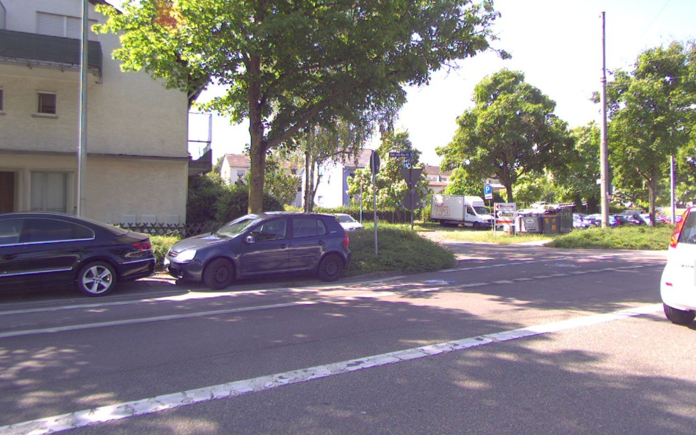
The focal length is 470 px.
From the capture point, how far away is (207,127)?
19.4 meters

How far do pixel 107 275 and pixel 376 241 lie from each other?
23.6ft

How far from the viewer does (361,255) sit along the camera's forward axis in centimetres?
1208

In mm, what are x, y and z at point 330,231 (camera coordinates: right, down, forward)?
(-412, 317, 10647)

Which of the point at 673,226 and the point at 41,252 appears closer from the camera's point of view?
the point at 673,226

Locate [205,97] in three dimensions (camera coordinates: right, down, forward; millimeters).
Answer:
(-4673, -3773, 14964)

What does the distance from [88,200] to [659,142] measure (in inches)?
1003

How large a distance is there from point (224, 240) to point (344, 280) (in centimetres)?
270

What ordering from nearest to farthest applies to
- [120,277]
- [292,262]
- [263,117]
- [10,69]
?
[120,277]
[292,262]
[263,117]
[10,69]

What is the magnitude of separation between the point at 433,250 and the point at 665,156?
2161cm

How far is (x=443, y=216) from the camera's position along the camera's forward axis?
48.1 meters

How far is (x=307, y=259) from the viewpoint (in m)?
10.3

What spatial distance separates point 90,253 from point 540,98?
26753mm

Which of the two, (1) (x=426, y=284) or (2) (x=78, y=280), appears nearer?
(2) (x=78, y=280)

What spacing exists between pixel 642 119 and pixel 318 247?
65.5 ft

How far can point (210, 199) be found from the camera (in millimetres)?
18146

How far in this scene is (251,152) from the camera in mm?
12847

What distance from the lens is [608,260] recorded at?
546 inches

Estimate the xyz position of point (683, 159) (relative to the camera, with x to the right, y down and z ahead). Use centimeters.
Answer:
(2194, -367, 3194)

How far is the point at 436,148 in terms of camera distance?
1122 inches

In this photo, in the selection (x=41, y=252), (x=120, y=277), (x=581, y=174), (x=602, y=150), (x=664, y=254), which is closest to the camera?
(x=664, y=254)

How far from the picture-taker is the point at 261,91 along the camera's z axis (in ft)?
43.5
